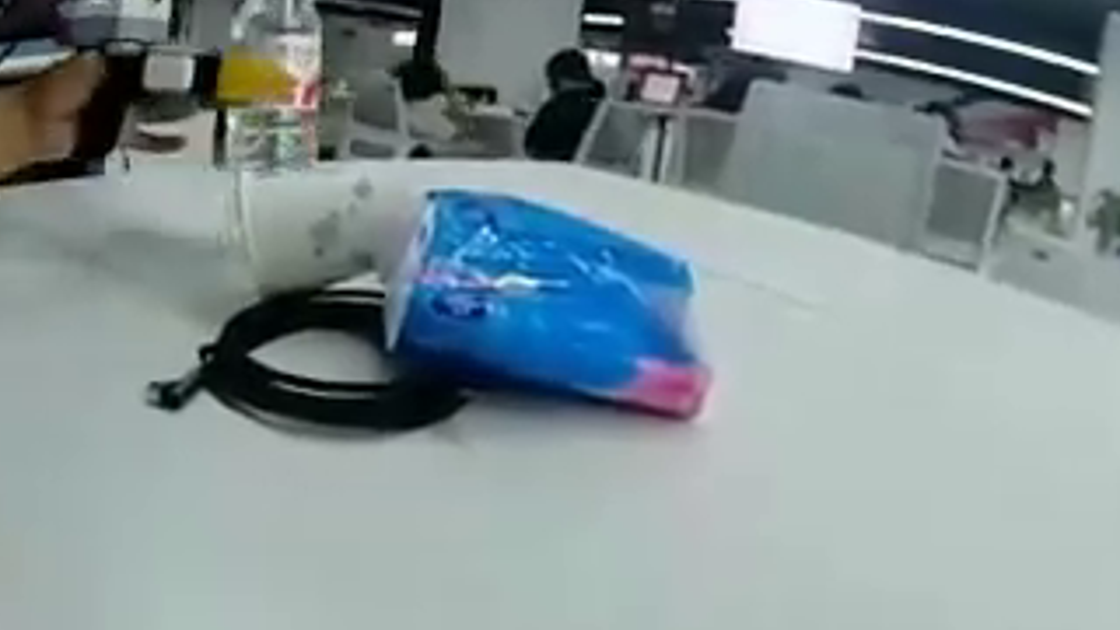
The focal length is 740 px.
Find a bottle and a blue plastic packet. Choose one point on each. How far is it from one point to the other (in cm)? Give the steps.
Bottle: pixel (274, 64), depth ≈ 42.5 cm
Blue plastic packet: pixel (516, 292), depth ≈ 30.3 cm
Offset across the image ≈ 22.1 cm
Depth offset = 42.5 − 30.3 = 12.2 cm
Distance = √(offset across the image² + depth offset²) = √(22.1² + 12.2²) = 25.2 cm
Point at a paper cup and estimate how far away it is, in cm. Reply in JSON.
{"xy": [313, 229], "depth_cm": 35.1}
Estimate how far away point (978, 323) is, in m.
0.618
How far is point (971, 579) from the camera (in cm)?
22.0
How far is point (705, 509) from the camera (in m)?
0.252
